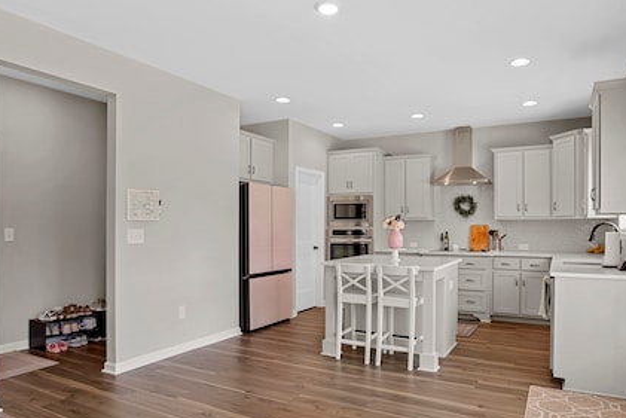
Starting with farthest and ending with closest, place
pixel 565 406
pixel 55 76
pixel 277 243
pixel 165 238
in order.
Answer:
pixel 277 243 > pixel 165 238 > pixel 55 76 > pixel 565 406

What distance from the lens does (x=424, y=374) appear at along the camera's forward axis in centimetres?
375

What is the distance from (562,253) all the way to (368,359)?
3483mm

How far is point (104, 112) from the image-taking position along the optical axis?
5.46 m

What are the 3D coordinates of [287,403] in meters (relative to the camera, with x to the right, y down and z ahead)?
(-0.17, 1.34, 3.11)

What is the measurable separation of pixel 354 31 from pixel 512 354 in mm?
3218

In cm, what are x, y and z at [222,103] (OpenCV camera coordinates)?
(-95, -110, 502)

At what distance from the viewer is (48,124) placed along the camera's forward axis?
4.90 meters

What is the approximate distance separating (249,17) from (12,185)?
2973 millimetres

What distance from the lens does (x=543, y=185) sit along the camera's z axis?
19.6 feet

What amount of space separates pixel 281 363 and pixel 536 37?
3.35 metres

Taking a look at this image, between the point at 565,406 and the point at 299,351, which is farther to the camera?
the point at 299,351

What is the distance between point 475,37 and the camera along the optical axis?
11.8 feet

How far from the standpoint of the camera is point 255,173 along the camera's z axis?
5924 mm

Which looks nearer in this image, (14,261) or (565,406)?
(565,406)

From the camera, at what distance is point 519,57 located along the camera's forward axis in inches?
157

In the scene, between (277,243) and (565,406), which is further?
(277,243)

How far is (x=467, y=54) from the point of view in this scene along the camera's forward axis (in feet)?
12.9

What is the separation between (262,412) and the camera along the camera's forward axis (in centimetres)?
296

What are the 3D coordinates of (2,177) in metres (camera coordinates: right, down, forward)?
(-2.93, -0.28, 4.51)

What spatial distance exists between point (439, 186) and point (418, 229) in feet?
2.35

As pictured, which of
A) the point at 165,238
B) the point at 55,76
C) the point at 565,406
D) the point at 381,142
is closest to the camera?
the point at 565,406

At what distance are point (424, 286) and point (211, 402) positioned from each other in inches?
79.5
